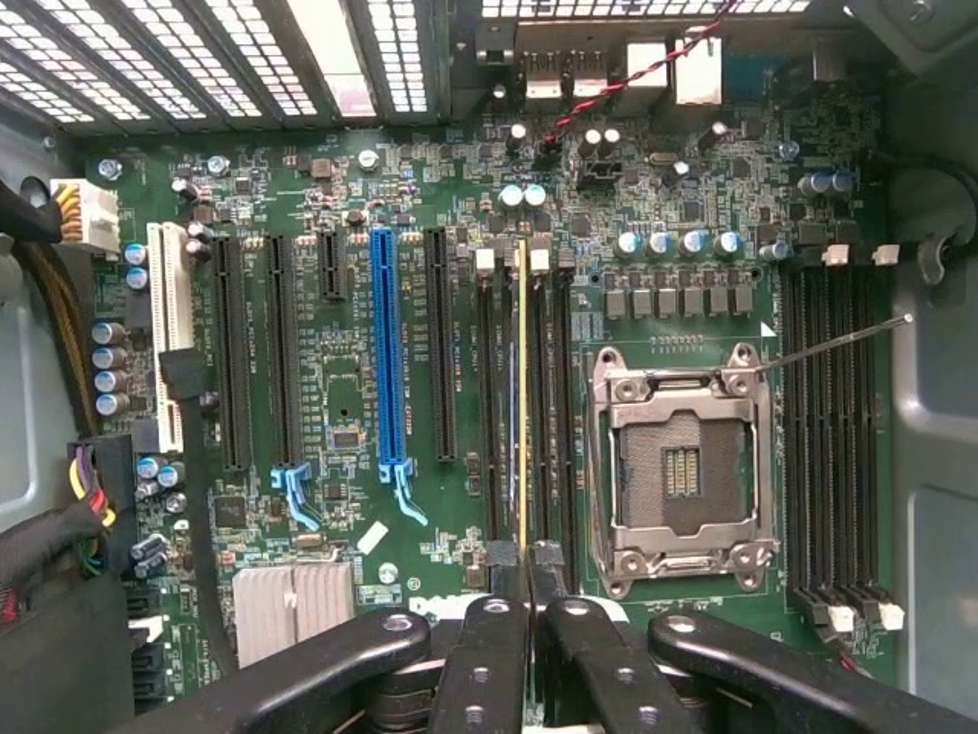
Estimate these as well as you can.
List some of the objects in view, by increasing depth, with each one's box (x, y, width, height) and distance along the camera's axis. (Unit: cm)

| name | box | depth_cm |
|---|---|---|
| black cable | [0, 502, 104, 87] | 17.3 |
| black cable | [868, 150, 110, 107] | 20.8 |
| white power connector | [50, 179, 71, 81] | 21.9 |
| black cable | [159, 349, 79, 327] | 21.9 |
| black cable | [12, 242, 86, 194] | 22.9 |
| blue expansion slot | [370, 228, 58, 298] | 22.9 |
| black expansion slot | [264, 235, 39, 231] | 23.0 |
| black expansion slot | [212, 237, 40, 236] | 23.2 |
| black expansion slot | [316, 231, 31, 70] | 23.2 |
| black expansion slot | [423, 226, 34, 236] | 23.7 |
| black memory slot | [553, 265, 26, 328] | 23.9 |
| black memory slot | [477, 280, 26, 260] | 24.2 |
| green motherboard | [89, 89, 800, 608] | 24.2 |
| black memory slot | [527, 278, 28, 262] | 24.3 |
| silver CPU socket | [587, 344, 191, 255] | 24.5 |
| black memory slot | [856, 272, 24, 315] | 24.6 |
| black memory slot | [807, 272, 27, 318] | 24.8 |
| black memory slot | [782, 271, 29, 324] | 24.8 |

